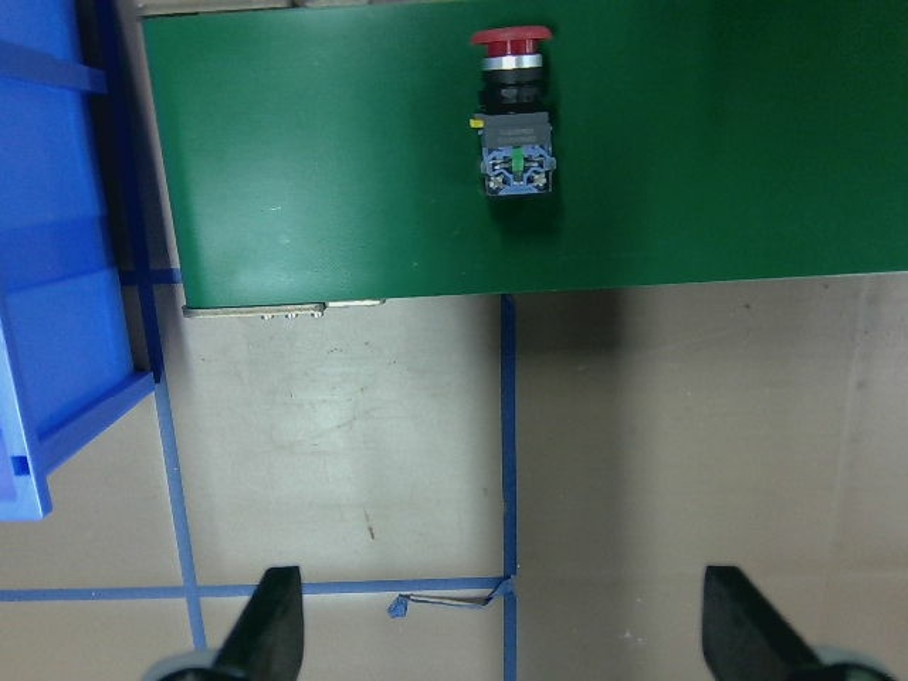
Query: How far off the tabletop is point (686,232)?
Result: Approximately 6.5cm
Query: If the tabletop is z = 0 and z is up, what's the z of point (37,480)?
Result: Approximately 14.3cm
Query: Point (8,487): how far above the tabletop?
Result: Approximately 14.3cm
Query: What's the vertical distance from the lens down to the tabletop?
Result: Approximately 43.7cm
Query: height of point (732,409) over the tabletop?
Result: Approximately 0.0cm
